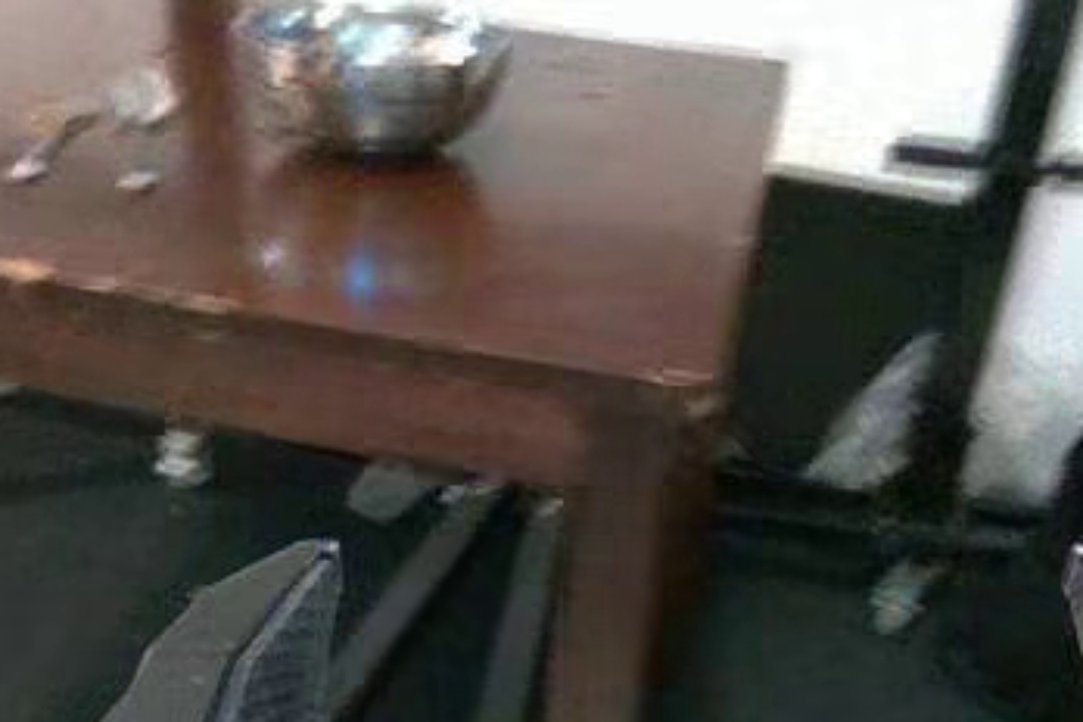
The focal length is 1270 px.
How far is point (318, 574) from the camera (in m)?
0.102
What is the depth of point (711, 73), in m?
0.945
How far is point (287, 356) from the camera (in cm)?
53.1
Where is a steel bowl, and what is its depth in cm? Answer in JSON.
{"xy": [365, 79], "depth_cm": 67.5}
